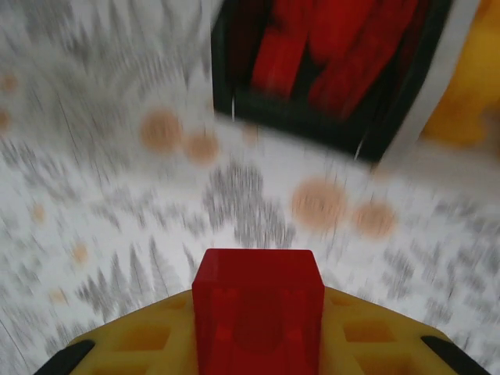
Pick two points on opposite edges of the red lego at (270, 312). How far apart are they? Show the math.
Actual size ≈ 3.0 cm
Edge pixels: (194, 312), (321, 312)
Apparent size = 321 − 194 = 127 px
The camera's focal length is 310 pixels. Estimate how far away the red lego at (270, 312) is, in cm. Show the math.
Depth = focal length × actual size ÷ apparent size = 310 × 3.0 ÷ 127 = 7.3 cm
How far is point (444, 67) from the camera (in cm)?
15.0
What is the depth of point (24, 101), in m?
0.294
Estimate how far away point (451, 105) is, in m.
0.196
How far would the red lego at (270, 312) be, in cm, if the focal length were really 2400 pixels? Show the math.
Depth = focal length × actual size ÷ apparent size = 2400 × 3.0 ÷ 127 = 56.7 cm
